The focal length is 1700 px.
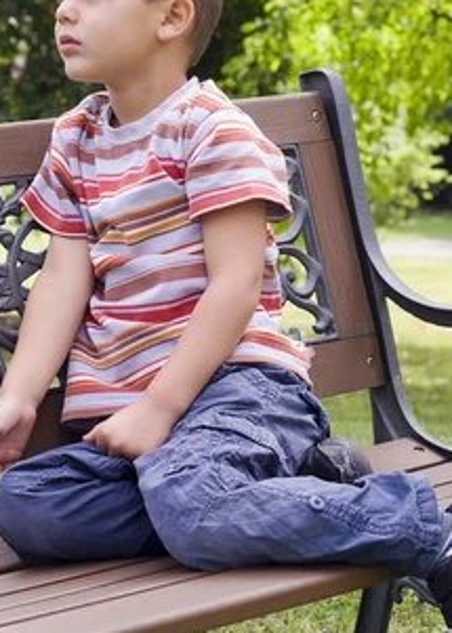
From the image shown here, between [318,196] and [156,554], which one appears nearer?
[156,554]

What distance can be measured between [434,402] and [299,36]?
3210 mm

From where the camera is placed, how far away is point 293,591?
94.5 inches

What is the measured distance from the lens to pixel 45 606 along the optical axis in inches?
93.1

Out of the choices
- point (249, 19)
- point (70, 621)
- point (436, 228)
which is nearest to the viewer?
point (70, 621)

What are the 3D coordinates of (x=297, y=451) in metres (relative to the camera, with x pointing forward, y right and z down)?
(2.78, 0.12, 0.22)

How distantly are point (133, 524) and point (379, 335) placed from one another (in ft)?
3.11

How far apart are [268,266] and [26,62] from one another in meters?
9.57

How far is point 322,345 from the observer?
11.1 ft

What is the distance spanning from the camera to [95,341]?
2881mm

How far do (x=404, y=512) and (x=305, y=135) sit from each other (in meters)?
1.12

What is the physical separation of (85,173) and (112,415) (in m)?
0.43

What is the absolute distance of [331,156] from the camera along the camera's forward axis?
3490 millimetres

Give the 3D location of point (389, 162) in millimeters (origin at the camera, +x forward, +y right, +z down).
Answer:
(12981, 1252, -1172)

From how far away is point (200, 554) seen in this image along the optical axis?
2.53 m

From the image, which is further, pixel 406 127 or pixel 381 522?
pixel 406 127

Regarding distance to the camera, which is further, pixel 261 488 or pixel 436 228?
pixel 436 228

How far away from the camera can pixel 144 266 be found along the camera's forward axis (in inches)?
112

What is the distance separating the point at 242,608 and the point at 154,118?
92 cm

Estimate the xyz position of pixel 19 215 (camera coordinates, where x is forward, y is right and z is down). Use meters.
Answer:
(3.17, -0.39, -0.19)

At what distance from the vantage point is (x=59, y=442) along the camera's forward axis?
3034 mm

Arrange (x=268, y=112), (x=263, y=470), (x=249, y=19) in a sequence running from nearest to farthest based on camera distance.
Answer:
(x=263, y=470)
(x=268, y=112)
(x=249, y=19)

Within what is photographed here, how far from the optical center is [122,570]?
2.61m
